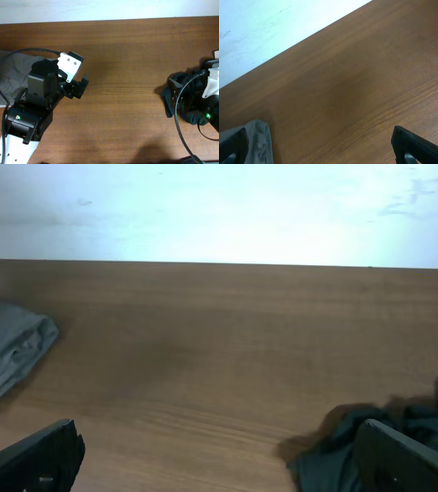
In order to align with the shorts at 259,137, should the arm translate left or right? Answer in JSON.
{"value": "left"}
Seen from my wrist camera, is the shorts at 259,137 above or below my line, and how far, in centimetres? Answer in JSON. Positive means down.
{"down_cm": 23.6}
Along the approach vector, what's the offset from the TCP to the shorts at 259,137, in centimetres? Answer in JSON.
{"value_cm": 22.1}
